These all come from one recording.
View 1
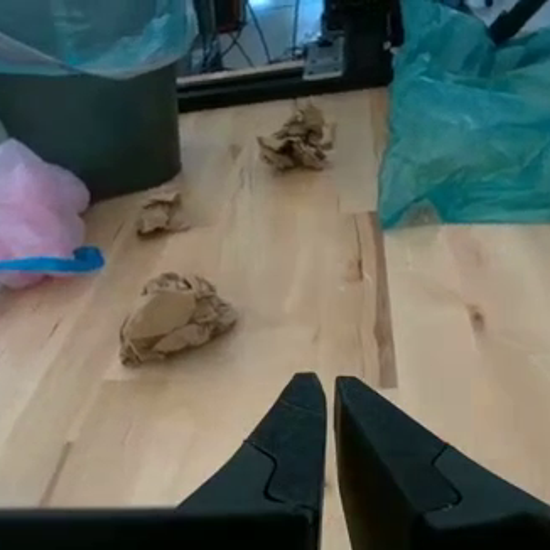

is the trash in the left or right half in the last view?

Left

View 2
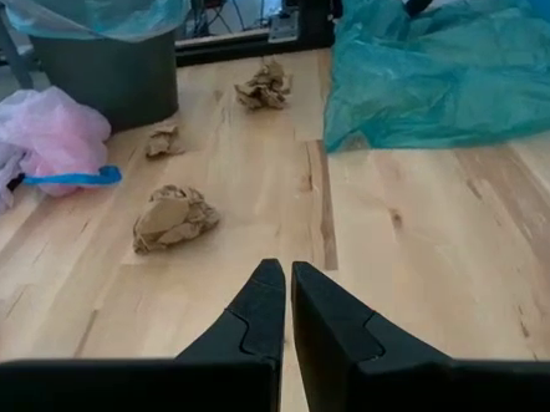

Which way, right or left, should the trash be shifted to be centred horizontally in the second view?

Right

